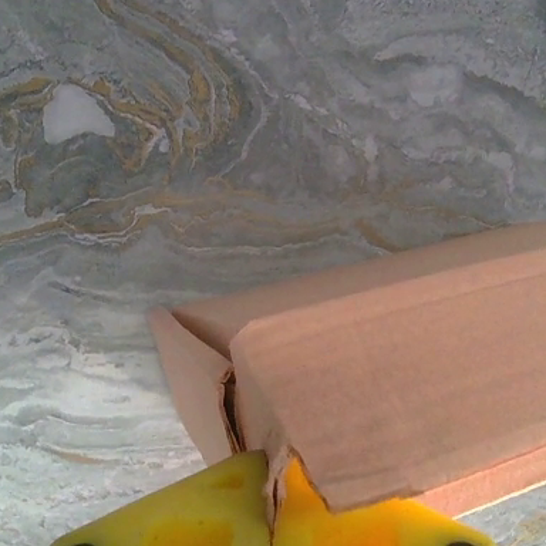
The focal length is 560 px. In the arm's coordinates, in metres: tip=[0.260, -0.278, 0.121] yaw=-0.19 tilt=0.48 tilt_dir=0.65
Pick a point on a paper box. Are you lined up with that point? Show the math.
Paper box: pixel (457, 374)
Where the gripper would land: (184, 376)
Gap right in the image: about 0.026 m
Gap up in the image: about 0.020 m
Image right, in the arm's axes = (cos(yaw), sin(yaw)) = (cos(-0.19), sin(-0.19)) = (0.982, -0.189)
Image up, in the arm's axes = (-sin(yaw), cos(yaw)) = (0.189, 0.982)
Move = gap right * image right + gap up * image up = 0.026 * (0.982, -0.189) + 0.020 * (0.189, 0.982) = (0.029, 0.015) m
Target = tip + move = (0.260, -0.278) + (0.029, 0.015) = (0.289, -0.263) m
Length of the move = sqrt(0.029^2 + 0.015^2) = 0.033 m
Lined up (within 0.02 m)? 0.033 >= 0.02, so no
